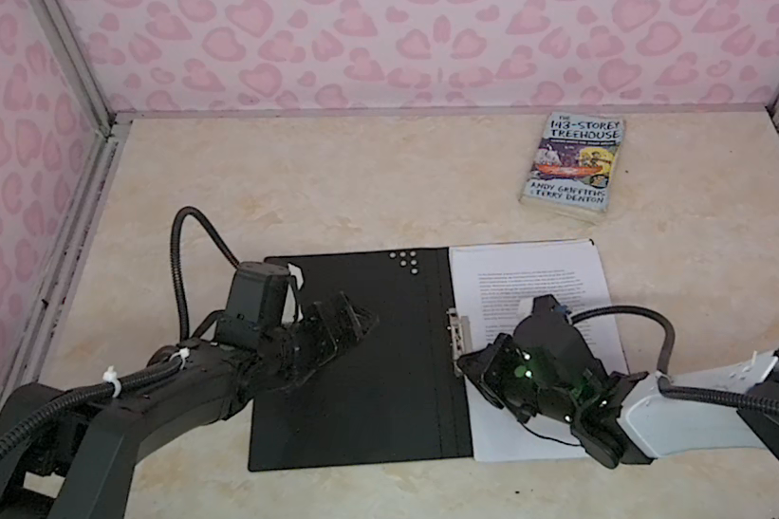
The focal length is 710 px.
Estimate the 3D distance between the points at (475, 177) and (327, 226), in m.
0.25
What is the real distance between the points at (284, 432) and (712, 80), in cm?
90.3
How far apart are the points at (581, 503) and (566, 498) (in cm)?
1.7
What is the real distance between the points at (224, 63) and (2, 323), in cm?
51.1
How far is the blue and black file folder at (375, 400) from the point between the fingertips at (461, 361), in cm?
12.1
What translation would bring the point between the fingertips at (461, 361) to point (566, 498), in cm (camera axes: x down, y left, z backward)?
13.8, -11.7, 8.4
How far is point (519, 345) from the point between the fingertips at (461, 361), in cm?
20.6
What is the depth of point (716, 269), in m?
1.03
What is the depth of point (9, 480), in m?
0.45
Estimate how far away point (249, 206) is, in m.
1.11
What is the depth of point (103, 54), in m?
1.17
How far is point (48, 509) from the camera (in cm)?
44.2
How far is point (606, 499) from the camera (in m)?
0.83
